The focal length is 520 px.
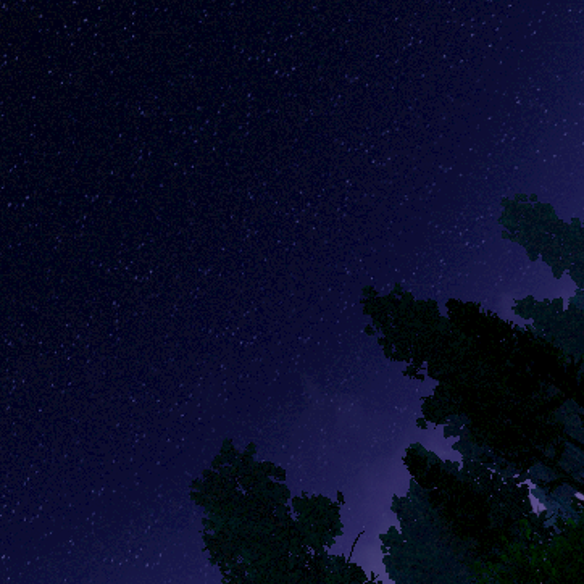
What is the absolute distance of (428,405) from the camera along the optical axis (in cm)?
6462

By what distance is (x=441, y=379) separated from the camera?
6381 cm

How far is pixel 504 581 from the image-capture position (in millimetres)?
10725

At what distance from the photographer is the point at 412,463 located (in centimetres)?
4719
